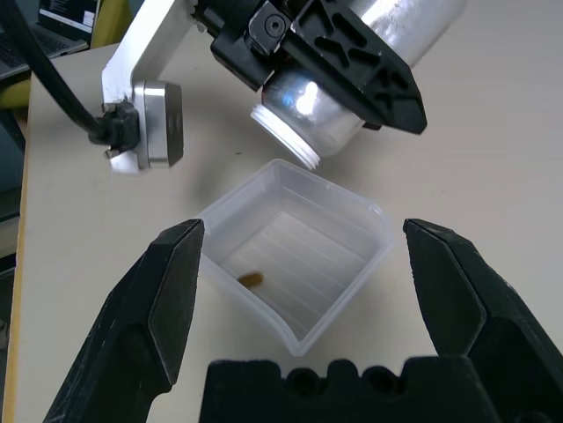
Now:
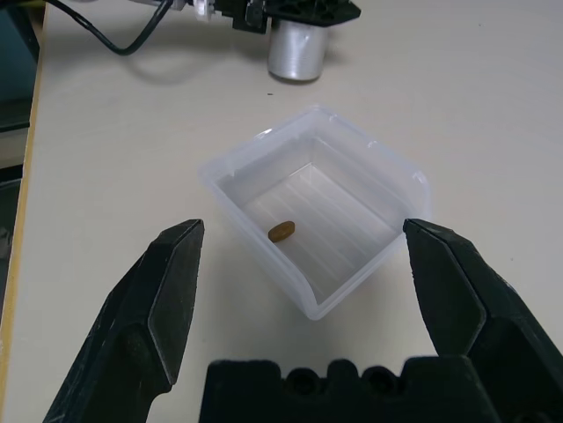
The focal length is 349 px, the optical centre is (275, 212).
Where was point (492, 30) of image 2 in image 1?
[429, 69]
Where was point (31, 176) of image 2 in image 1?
[25, 262]
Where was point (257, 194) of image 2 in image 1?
[235, 246]
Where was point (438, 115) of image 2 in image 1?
[391, 149]
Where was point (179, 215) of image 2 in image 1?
hidden
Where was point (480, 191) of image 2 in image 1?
[437, 212]
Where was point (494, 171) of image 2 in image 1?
[447, 191]
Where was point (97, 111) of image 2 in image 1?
[83, 193]
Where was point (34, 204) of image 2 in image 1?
[30, 288]
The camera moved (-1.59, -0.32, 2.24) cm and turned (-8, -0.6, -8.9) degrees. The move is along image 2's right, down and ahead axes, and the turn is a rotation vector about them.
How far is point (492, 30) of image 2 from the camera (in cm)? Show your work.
In image 1: (429, 69)
Lens distortion: small
Without the rotation = (429, 69) rotated by (8, 0.6, 8.9) degrees = (469, 36)
Parallax in x = 469 - 492 = -23 px
Pixels from centre = 469 - 275 = 194 px
Depth = (focal length · move right - pixels from centre · move ahead) / parallax = (349 · (-1.59) - 194 · 2.24) / (-23) = (-554.91 - 434.56) / (-23) = -989.47 / (-23) = 43.0 cm
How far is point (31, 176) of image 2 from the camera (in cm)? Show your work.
In image 1: (25, 262)
Lens distortion: small
Without the rotation = (25, 262) rotated by (8, 0.6, 8.9) degrees = (30, 174)
Parallax in y = 174 - 176 = -2 px, too small to triangulate
Depth by eye ≈ 25.2 cm
